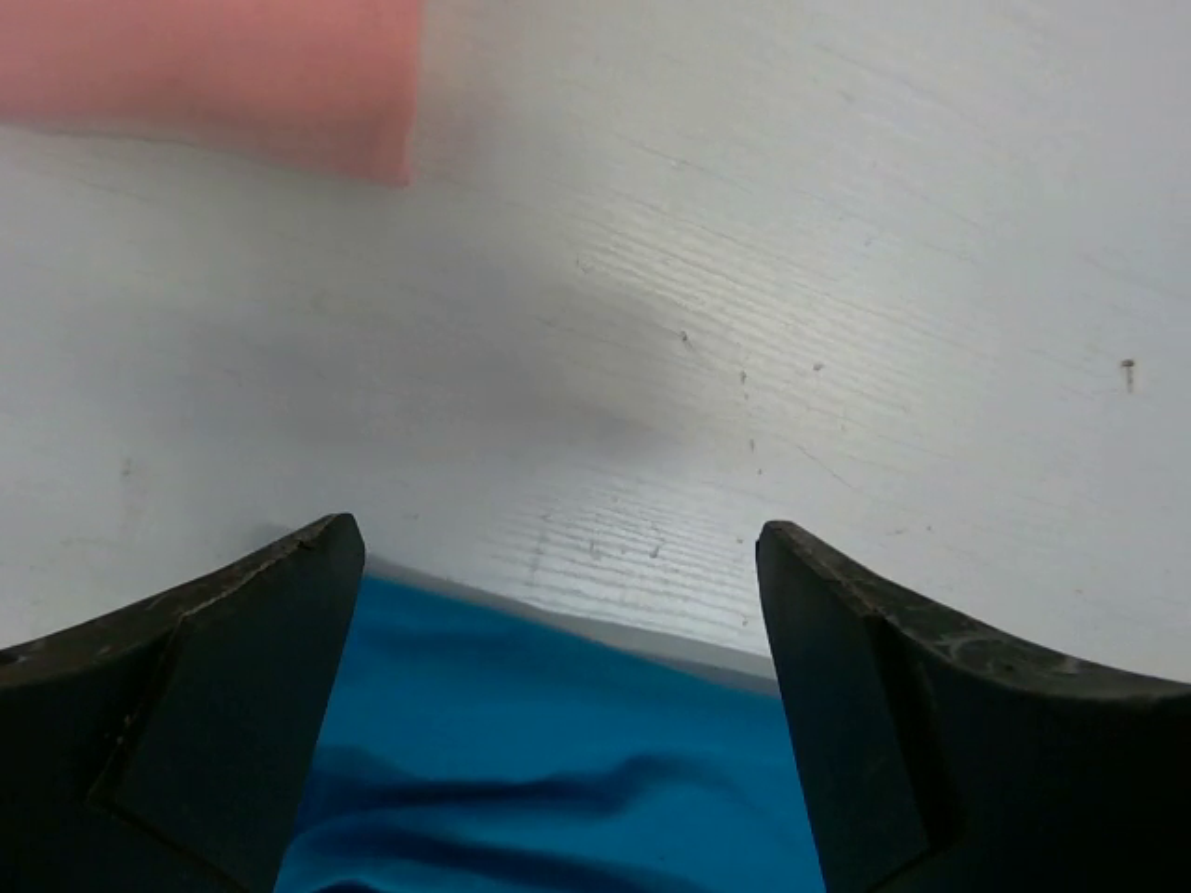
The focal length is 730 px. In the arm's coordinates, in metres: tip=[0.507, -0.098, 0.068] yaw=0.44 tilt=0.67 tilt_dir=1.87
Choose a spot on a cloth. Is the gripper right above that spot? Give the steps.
Cloth: at (503, 754)
Spot straight below the gripper: (543, 474)
Error right in the image ≈ -0.014 m
Error up in the image ≈ -0.086 m
Image right, in the arm's axes = (cos(yaw), sin(yaw)) = (cos(0.44), sin(0.44)) = (0.905, 0.426)
Image up, in the arm's axes = (-sin(yaw), cos(yaw)) = (-0.426, 0.905)
Move = error right × image right + error up × image up = -0.014 × (0.905, 0.426) + (-0.086) × (-0.426, 0.905) = (0.024, -0.084) m
Target = tip + move = (0.507, -0.098) + (0.024, -0.084) = (0.531, -0.182) m
Distance to move = √(0.024² + (-0.084)²) = 0.087 m
Lined up (within 0.02 m)? 0.087 ≥ 0.02, so no
